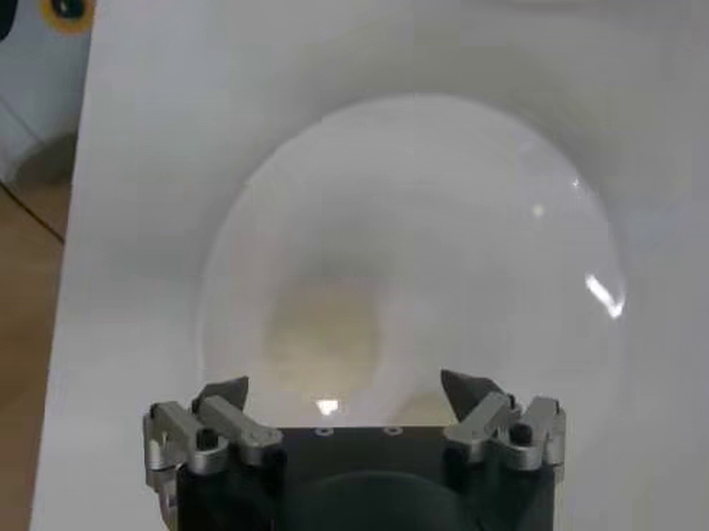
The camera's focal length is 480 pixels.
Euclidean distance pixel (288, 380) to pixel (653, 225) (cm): 32
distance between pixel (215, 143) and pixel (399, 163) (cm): 13
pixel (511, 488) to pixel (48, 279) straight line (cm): 108
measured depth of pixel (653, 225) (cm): 40
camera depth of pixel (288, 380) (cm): 33
